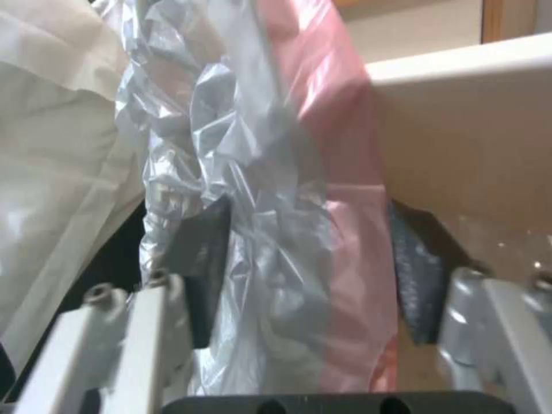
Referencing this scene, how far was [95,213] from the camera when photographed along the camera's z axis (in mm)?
321

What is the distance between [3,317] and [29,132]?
143mm

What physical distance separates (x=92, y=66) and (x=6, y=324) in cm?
22.6

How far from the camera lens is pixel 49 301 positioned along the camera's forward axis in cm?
29.9

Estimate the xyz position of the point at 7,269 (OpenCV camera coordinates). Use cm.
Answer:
(-26.4, 4.6, 26.9)

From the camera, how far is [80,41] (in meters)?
0.322

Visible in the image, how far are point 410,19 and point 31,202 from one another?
0.397 m

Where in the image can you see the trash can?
(459, 132)

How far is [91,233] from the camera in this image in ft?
1.053

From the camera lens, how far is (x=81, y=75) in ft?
1.062

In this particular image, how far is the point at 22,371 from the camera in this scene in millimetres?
292

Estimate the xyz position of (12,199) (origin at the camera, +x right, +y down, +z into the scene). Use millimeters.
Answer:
(-266, -6, 276)

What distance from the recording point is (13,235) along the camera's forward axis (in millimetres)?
272

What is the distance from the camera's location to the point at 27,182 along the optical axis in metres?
0.285

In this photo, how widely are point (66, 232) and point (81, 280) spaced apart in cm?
4.9
